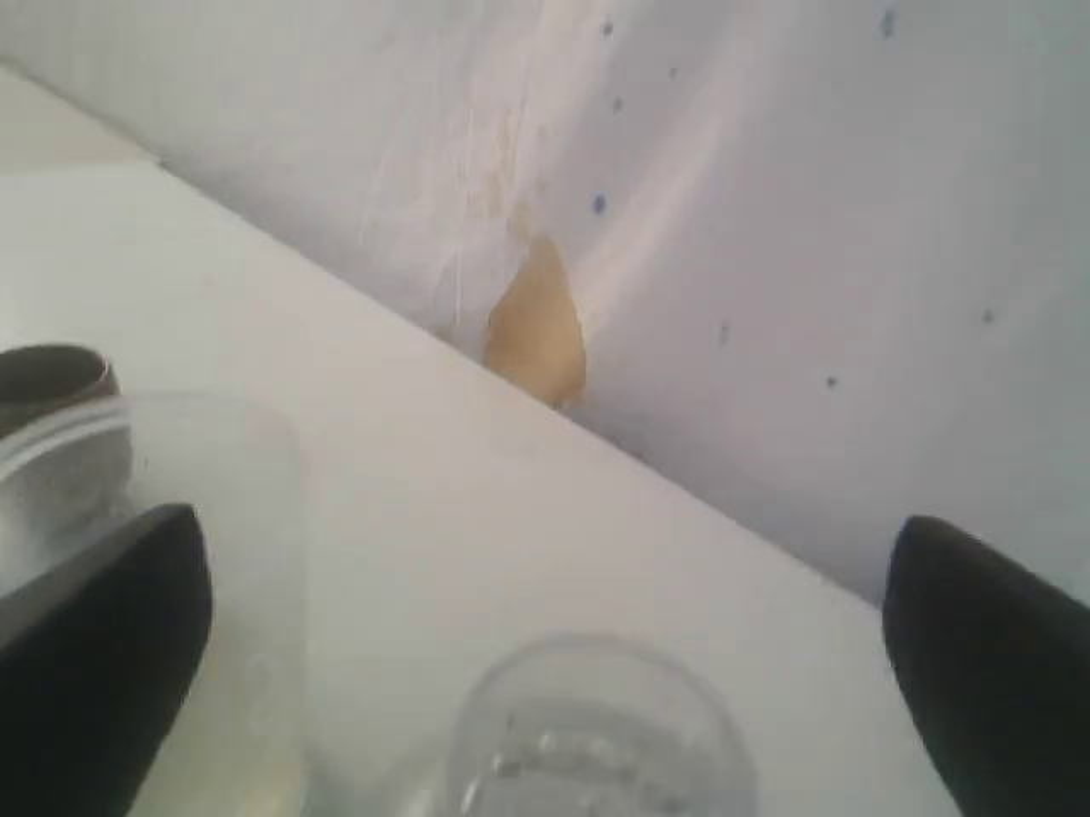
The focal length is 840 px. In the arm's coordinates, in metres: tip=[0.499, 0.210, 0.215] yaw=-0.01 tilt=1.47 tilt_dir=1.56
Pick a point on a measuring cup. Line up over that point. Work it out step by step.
Measuring cup: pixel (598, 734)
Spot straight below the gripper: below the picture
Error right in the picture ≈ 0.041 m
Error up in the picture ≈ 0.165 m
Picture right, in the arm's axes = (cos(yaw), sin(yaw)) = (cos(-0.01), sin(-0.01)) = (1.000, -0.010)
Picture up, in the arm's axes = (-sin(yaw), cos(yaw)) = (0.010, 1.000)
Move = error right × picture right + error up × picture up = 0.041 × (1.000, -0.010) + 0.165 × (0.010, 1.000) = (0.043, 0.165) m
New position = tip + move = (0.499, 0.210) + (0.043, 0.165) = (0.542, 0.375) m
Distance to move = √(0.043² + 0.165²) = 0.171 m
Lined up before the move (within 0.02 m)? 0.171 ≥ 0.02, so no
